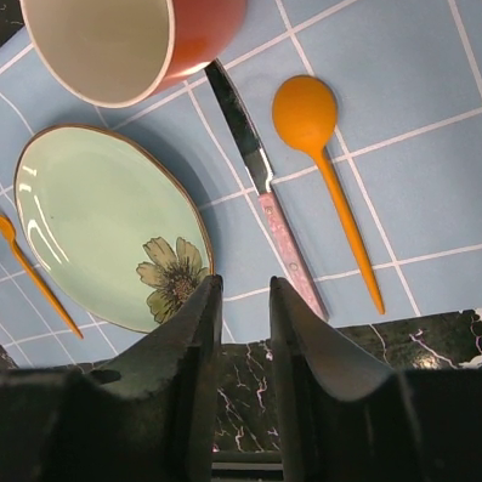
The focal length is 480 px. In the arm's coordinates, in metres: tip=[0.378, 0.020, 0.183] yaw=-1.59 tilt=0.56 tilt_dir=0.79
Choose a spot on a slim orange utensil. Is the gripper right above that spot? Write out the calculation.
Slim orange utensil: pixel (4, 224)
Spot straight below the gripper: (365, 130)
Offset right in the image ≈ -0.350 m
Offset up in the image ≈ -0.139 m
Image right, in the arm's axes = (cos(yaw), sin(yaw)) = (cos(-1.59), sin(-1.59)) = (-0.019, -1.000)
Image up, in the arm's axes = (-sin(yaw), cos(yaw)) = (1.000, -0.019)
Move = offset right × image right + offset up × image up = -0.350 × (-0.019, -1.000) + (-0.139) × (1.000, -0.019) = (-0.132, 0.353) m
Target = tip + move = (0.378, 0.020) + (-0.132, 0.353) = (0.246, 0.373) m
Distance to move = √((-0.132)² + 0.353²) = 0.377 m
Lined up (within 0.02 m)? 0.377 ≥ 0.02, so no
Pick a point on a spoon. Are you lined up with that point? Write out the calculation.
Spoon: pixel (302, 105)
Spot straight below the gripper: (365, 130)
Offset right in the image ≈ -0.035 m
Offset up in the image ≈ 0.015 m
Image right, in the arm's axes = (cos(yaw), sin(yaw)) = (cos(-1.59), sin(-1.59)) = (-0.019, -1.000)
Image up, in the arm's axes = (-sin(yaw), cos(yaw)) = (1.000, -0.019)
Move = offset right × image right + offset up × image up = -0.035 × (-0.019, -1.000) + 0.015 × (1.000, -0.019) = (0.016, 0.035) m
Target = tip + move = (0.378, 0.020) + (0.016, 0.035) = (0.394, 0.055) m
Distance to move = √(0.016² + 0.035²) = 0.038 m
Lined up (within 0.02 m)? 0.038 ≥ 0.02, so no
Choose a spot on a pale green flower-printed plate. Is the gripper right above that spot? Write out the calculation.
Pale green flower-printed plate: pixel (114, 230)
Spot straight below the gripper: (365, 130)
Offset right in the image ≈ -0.204 m
Offset up in the image ≈ -0.112 m
Image right, in the arm's axes = (cos(yaw), sin(yaw)) = (cos(-1.59), sin(-1.59)) = (-0.019, -1.000)
Image up, in the arm's axes = (-sin(yaw), cos(yaw)) = (1.000, -0.019)
Move = offset right × image right + offset up × image up = -0.204 × (-0.019, -1.000) + (-0.112) × (1.000, -0.019) = (-0.108, 0.206) m
Target = tip + move = (0.378, 0.020) + (-0.108, 0.206) = (0.270, 0.226) m
Distance to move = √((-0.108)² + 0.206²) = 0.233 m
Lined up (within 0.02 m)? 0.233 ≥ 0.02, so no
